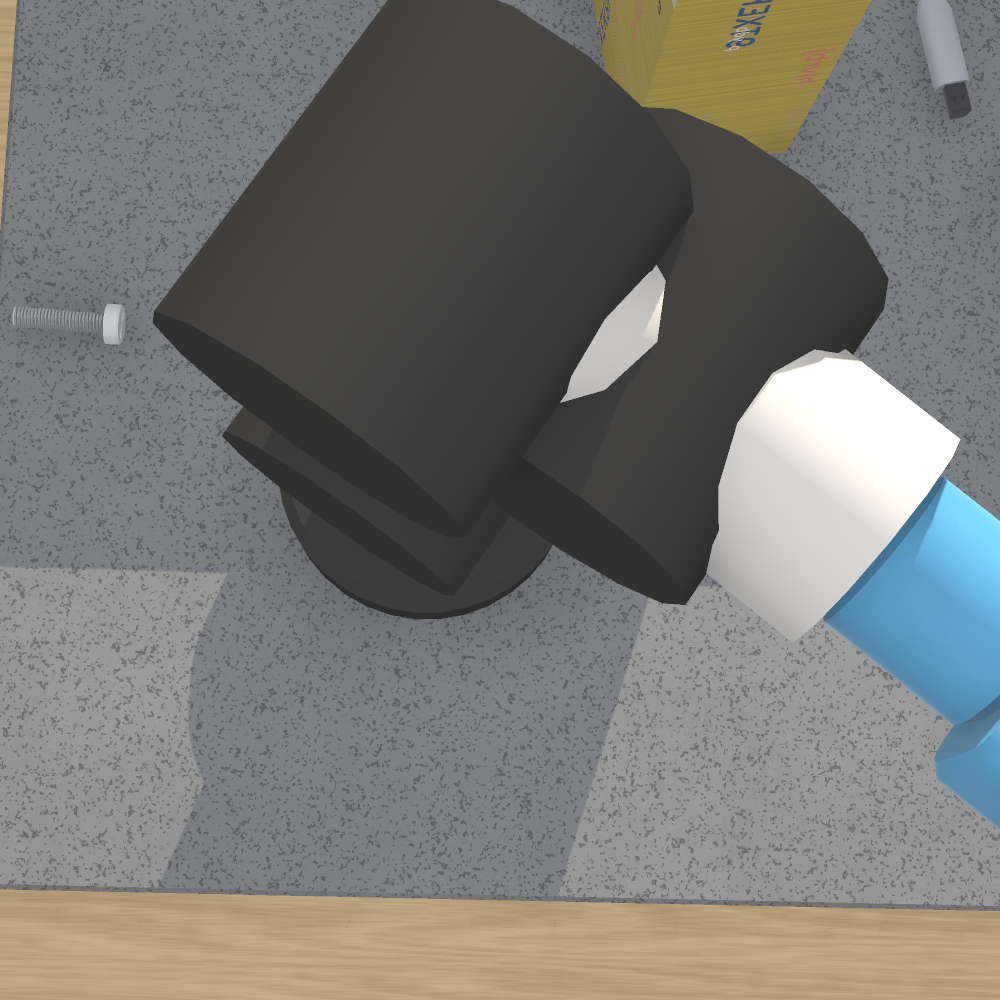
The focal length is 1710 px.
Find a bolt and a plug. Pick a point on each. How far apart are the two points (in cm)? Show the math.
Bolt: pixel (75, 321), depth: about 64.3 cm
Plug: pixel (944, 55), depth: about 67.2 cm
Offset across the image: about 35.1 cm
Depth offset = 67.2 - 64.3 = 2.9 cm
Distance = sqrt(offset across the image^2 + depth offset^2) = sqrt(35.1^2 + 2.9^2) = 35.2 cm
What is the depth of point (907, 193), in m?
0.674
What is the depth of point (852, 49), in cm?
68.3
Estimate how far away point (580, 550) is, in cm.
43.0
